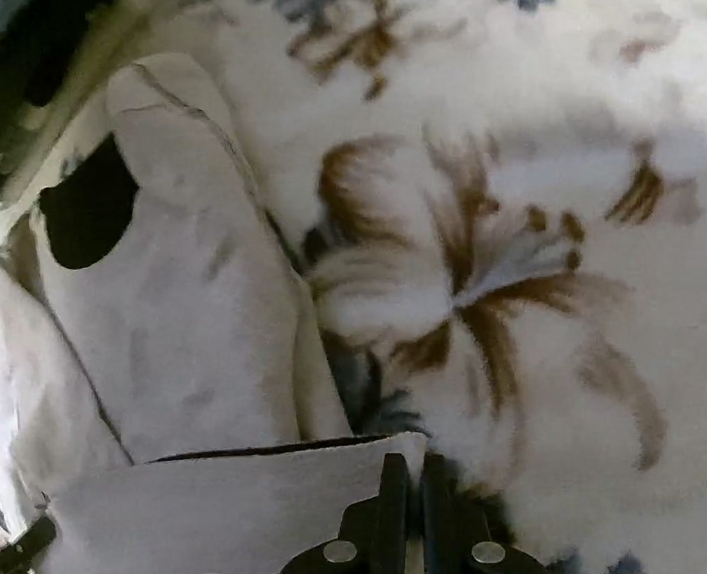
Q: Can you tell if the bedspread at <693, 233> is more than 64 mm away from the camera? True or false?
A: true
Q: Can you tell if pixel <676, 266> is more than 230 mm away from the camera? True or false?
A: false
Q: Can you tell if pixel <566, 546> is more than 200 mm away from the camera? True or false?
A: false
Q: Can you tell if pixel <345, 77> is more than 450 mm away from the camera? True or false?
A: false
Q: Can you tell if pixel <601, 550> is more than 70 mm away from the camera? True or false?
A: true
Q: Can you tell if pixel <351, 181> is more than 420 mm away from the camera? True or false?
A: false
